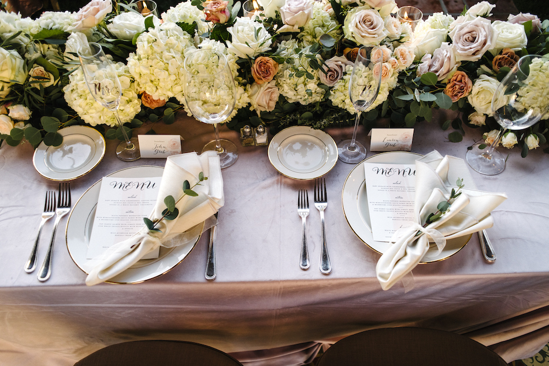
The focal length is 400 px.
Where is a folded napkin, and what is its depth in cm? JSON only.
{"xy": [168, 227], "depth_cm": 64.1}
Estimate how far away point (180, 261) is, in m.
0.65
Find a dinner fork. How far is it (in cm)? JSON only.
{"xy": [60, 213], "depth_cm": 73.6}
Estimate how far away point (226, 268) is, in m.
0.67
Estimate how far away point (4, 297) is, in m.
0.67
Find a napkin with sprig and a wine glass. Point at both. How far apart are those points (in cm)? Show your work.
Napkin with sprig: pixel (437, 215), depth ~ 64.4 cm
Wine glass: pixel (211, 96), depth ~ 69.4 cm
Offset across the image ~ 42.0 cm
Depth offset = 69.4 - 64.4 = 5.0 cm
Straight-line distance = sqrt(offset across the image**2 + depth offset**2) = sqrt(42.0**2 + 5.0**2) = 42.3 cm
